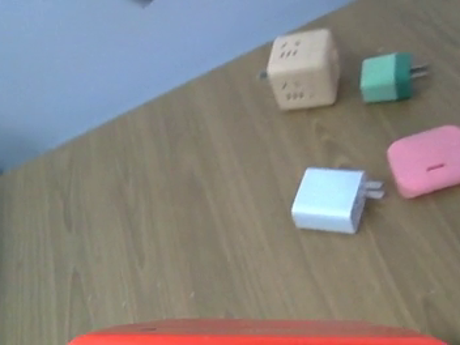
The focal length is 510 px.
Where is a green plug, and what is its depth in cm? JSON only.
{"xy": [391, 77], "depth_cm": 47.4}
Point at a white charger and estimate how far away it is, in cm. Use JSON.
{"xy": [332, 199], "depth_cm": 41.5}
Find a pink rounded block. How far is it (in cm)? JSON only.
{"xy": [433, 160], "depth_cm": 41.9}
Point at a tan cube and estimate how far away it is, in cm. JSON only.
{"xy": [303, 68], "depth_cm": 48.1}
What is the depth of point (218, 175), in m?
0.51
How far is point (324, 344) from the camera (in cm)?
7.4
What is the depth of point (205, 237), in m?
0.47
